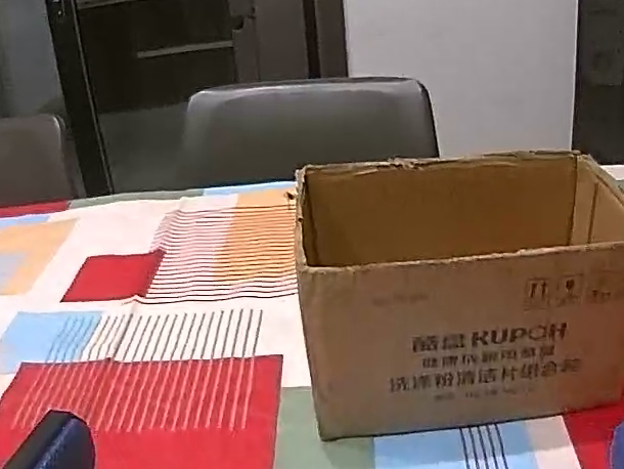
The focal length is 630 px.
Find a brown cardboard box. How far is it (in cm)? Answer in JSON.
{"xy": [482, 287], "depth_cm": 37.2}
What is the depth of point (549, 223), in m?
0.52
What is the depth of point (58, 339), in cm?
56.3
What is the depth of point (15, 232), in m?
0.77
